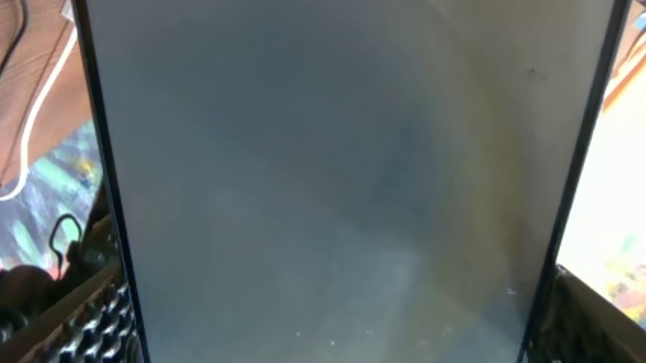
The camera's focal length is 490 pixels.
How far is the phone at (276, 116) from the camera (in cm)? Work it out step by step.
True size ≈ 7.3 cm
Endpoints: (96, 116), (596, 116)
Apparent size = 596 - 96 = 500 px
Distance = focal length * true size / apparent size = 490 * 7.3 / 500 = 7.2 cm
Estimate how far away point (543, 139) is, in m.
0.072
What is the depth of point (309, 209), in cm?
7.8
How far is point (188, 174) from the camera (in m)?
0.076
